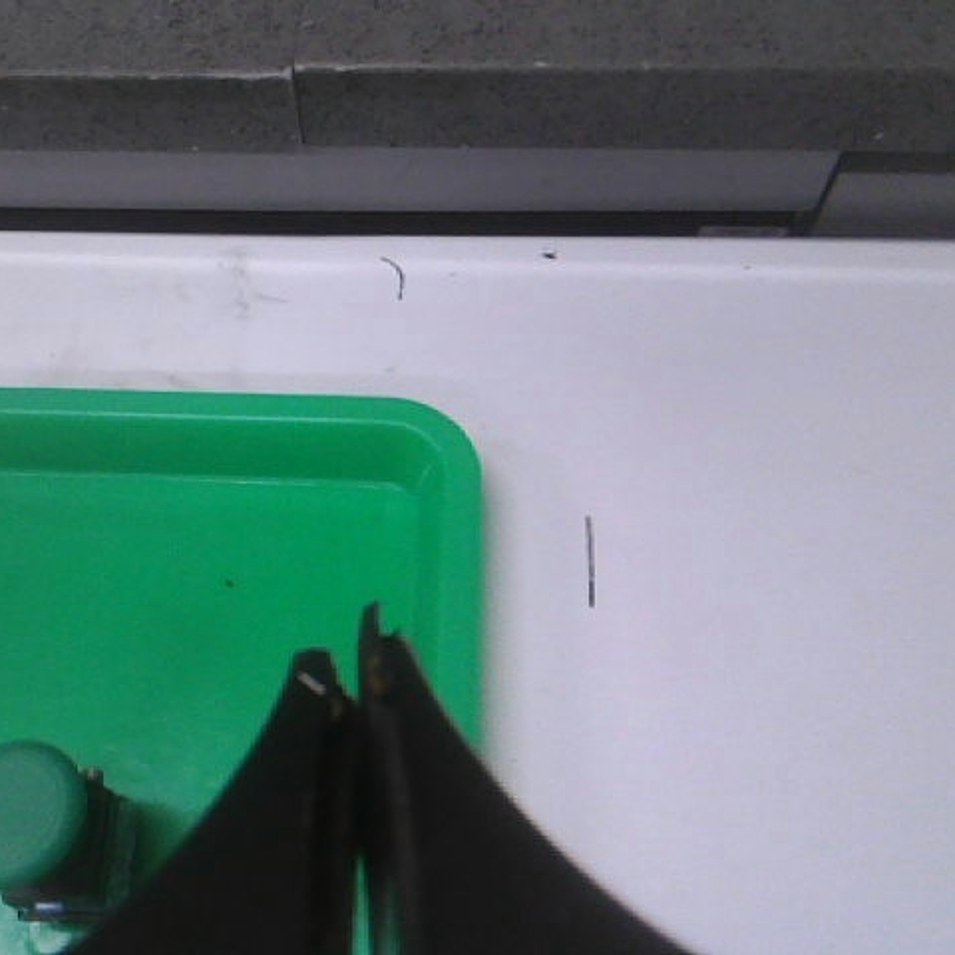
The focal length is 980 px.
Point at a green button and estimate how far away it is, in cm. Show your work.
Pixel: (12, 814)
Endpoints: (12, 743), (12, 886)
Apparent span = 886 − 743 = 143 px
Physical span ≈ 3.5 cm
Distance from the camera = focal length × physical span ÷ apparent span = 980 × 3.5 ÷ 143 = 24.0 cm
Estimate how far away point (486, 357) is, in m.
0.421
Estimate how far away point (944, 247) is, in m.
0.433
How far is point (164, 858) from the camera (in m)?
0.317
